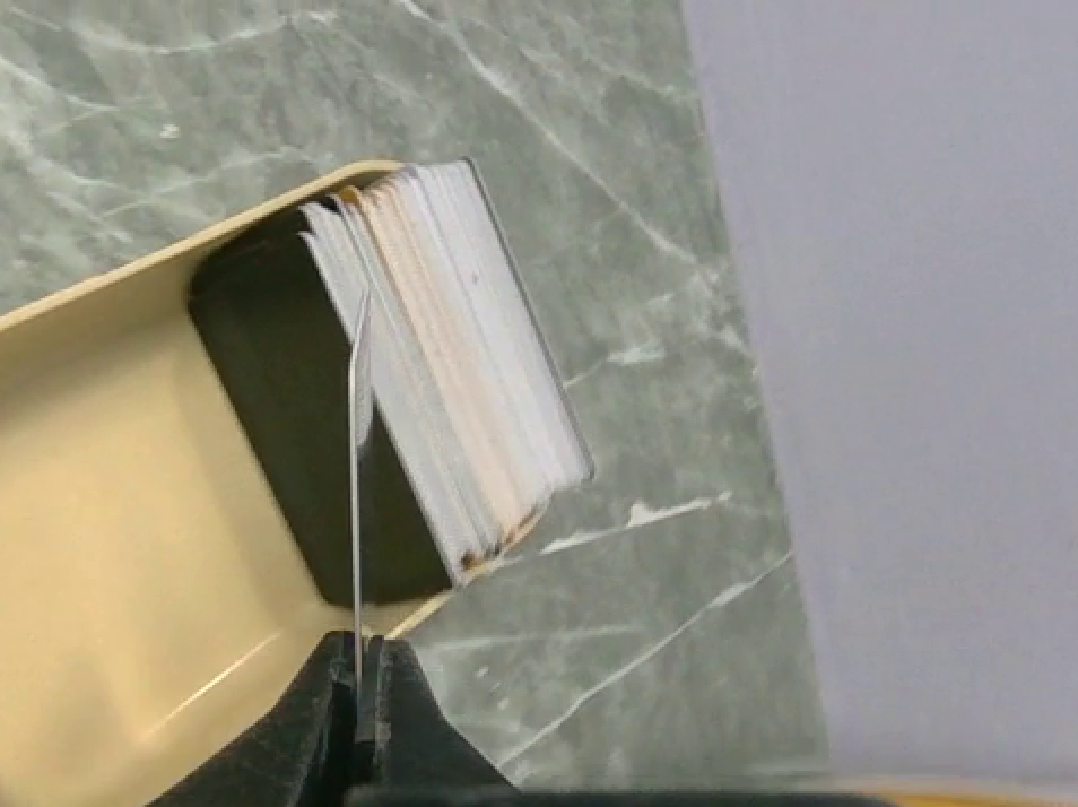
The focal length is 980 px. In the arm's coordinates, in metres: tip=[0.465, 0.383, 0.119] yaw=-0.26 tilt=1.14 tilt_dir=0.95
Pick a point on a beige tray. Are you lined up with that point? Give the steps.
Beige tray: at (46, 609)
Going straight down, the gripper lands at: (117, 669)
Gap right in the picture ≈ -0.017 m
Gap up in the picture ≈ 0.013 m
Picture right, in the arm's axes = (cos(yaw), sin(yaw)) = (cos(-0.26), sin(-0.26)) = (0.966, -0.257)
Picture up, in the arm's axes = (-sin(yaw), cos(yaw)) = (0.257, 0.966)
Move = gap right × picture right + gap up × picture up = -0.017 × (0.966, -0.257) + 0.013 × (0.257, 0.966) = (-0.013, 0.017) m
New position = tip + move = (0.465, 0.383) + (-0.013, 0.017) = (0.452, 0.400) m
Distance to move = √((-0.013)² + 0.017²) = 0.021 m
Lined up (within 0.02 m)? 0.021 ≥ 0.02, so no
